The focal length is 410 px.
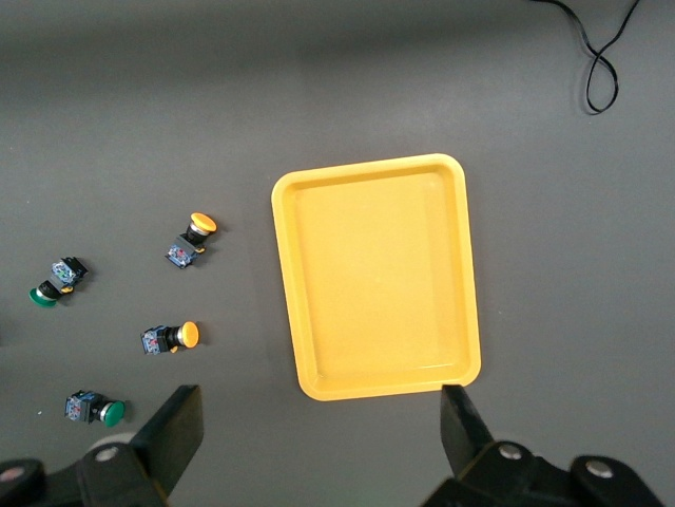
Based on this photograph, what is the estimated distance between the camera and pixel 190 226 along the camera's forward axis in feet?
1.906

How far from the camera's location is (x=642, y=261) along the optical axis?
1.879ft

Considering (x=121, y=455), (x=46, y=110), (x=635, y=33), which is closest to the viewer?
(x=121, y=455)

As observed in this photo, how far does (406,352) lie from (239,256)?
287 millimetres

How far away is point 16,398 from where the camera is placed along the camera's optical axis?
66.2 cm

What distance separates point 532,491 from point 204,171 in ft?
1.914

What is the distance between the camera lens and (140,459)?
0.360 ft

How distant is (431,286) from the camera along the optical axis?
59.4 centimetres

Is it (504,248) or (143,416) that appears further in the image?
(143,416)

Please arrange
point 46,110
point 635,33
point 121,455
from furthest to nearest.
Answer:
point 46,110
point 635,33
point 121,455

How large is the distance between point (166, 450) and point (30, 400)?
72.8 centimetres

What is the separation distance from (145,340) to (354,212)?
0.364 metres

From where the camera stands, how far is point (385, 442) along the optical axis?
24.92 inches

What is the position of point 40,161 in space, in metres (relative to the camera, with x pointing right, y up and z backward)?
(-0.450, 0.141, -0.607)

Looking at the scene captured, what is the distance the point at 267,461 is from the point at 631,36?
80.4 cm

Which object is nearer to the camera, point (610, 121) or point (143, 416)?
point (610, 121)

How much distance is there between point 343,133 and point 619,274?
44.1 centimetres

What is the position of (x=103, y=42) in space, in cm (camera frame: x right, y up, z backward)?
(-33.8, 30.3, -57.8)

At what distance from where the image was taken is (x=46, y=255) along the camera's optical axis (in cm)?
62.6

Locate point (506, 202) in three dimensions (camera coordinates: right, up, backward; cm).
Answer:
(23.4, 7.4, -57.3)

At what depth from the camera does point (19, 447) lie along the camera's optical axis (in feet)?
2.208

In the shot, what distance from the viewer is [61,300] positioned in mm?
635

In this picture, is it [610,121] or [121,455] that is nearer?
[121,455]
